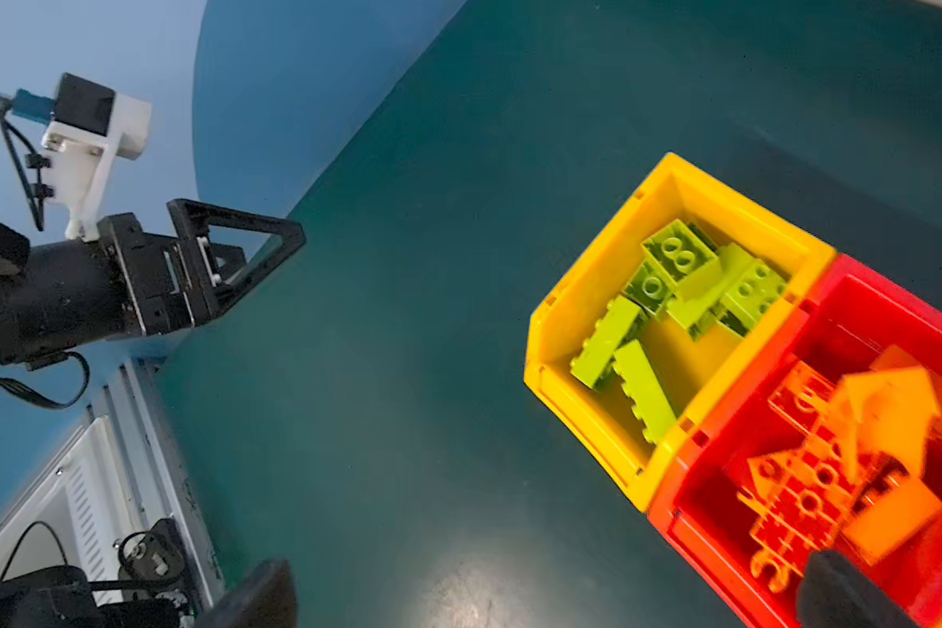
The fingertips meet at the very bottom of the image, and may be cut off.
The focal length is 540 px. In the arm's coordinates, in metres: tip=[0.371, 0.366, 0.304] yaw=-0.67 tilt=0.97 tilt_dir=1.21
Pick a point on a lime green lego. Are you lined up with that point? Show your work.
Lime green lego: pixel (616, 327)
Spot straight below the gripper: (703, 560)
Gap right in the image ≈ -0.040 m
Gap up in the image ≈ 0.139 m
Image right, in the arm's axes = (cos(yaw), sin(yaw)) = (cos(-0.67), sin(-0.67)) = (0.784, -0.621)
Image up, in the arm's axes = (-sin(yaw), cos(yaw)) = (0.621, 0.784)
Move = gap right × image right + gap up × image up = -0.040 × (0.784, -0.621) + 0.139 × (0.621, 0.784) = (0.055, 0.134) m
Goal = tip + move = (0.371, 0.366) + (0.055, 0.134) = (0.426, 0.500) m
Length of the move = √(0.055² + 0.134²) = 0.145 m
Lined up (within 0.02 m)? 0.145 ≥ 0.02, so no
